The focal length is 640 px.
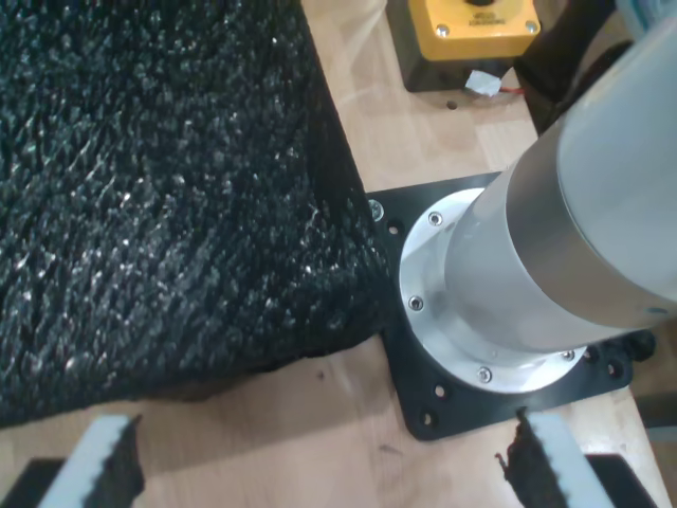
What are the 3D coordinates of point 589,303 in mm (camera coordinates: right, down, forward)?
(90, 16, 235)

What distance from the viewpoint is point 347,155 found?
0.994ft

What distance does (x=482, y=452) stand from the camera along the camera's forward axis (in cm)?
36.2

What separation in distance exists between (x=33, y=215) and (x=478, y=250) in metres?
0.191

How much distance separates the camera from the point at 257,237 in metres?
0.268

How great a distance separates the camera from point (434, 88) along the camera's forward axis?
423 mm

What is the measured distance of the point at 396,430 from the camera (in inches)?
13.95

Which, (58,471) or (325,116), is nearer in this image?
(58,471)

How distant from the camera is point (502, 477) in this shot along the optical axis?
1.183 ft

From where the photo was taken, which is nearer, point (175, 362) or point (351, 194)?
point (175, 362)

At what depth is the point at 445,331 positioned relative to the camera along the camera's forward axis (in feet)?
1.135

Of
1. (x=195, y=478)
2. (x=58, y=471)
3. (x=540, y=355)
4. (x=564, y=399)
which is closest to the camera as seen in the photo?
(x=58, y=471)

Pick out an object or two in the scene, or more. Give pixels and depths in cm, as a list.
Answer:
- black plate [408, 375]: 36.0 cm
- mat [149, 191]: 26.5 cm
- yellow button box [465, 32]: 37.6 cm

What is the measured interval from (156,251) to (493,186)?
0.524ft

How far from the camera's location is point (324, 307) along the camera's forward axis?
0.266 metres

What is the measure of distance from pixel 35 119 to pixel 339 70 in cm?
20.3

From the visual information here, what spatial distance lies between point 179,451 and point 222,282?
116 millimetres

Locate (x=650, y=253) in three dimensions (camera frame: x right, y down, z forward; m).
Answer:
(0.095, -0.002, 0.199)
